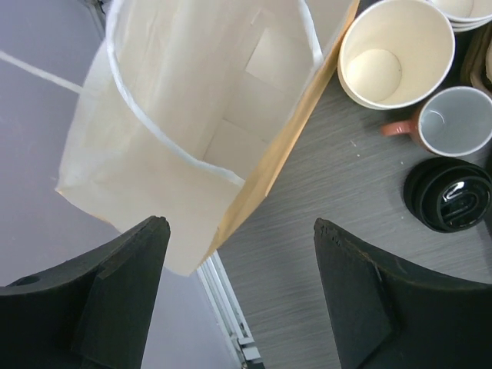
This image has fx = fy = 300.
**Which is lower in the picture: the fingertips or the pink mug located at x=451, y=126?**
The fingertips are lower in the picture.

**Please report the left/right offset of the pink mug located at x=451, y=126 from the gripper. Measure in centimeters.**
Close to 23.6 centimeters right.

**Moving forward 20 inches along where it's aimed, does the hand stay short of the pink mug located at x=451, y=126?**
No

